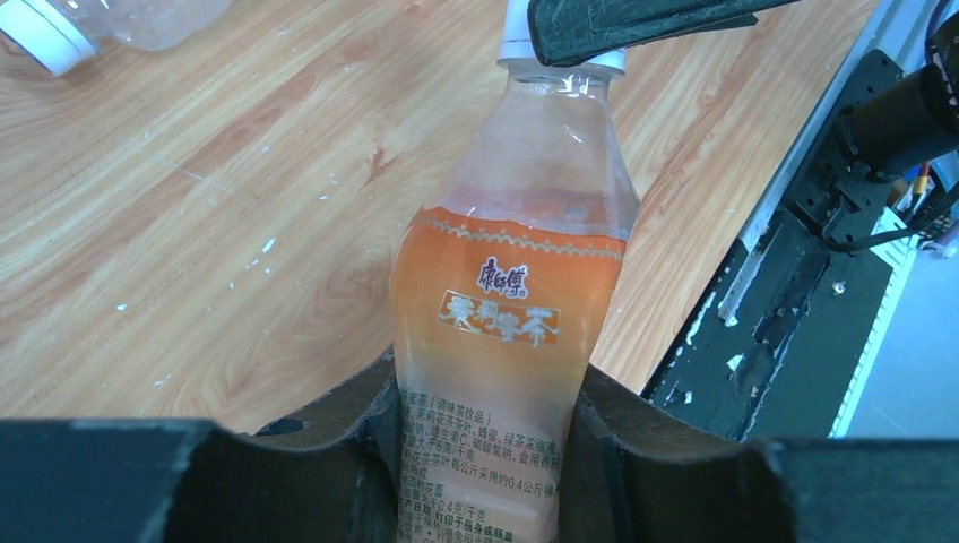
Moving at the same steady speed straight from the camera, which could the gripper reach last, the bottle at (504, 277) or the white cap at (37, 27)?
Answer: The white cap.
If this photo were turned upside down, which would then appear lower in it: the bottle at (504, 277) or the white cap at (37, 27)?
Answer: The white cap.
To tow the bottle at (504, 277) over to the white cap at (37, 27), which way should the robot drag it, right or left?
Answer: Left.
A horizontal line sweeps up the photo from the bottom edge. Which of the bottle at (504, 277) or the white cap at (37, 27) does it touch first?
Answer: The bottle.
By the rule that equal-sized things look smaller with distance, which of two equal-sized objects at these positions would seem largest, the white cap at (37, 27) or the bottle at (504, 277)?
Answer: The bottle.
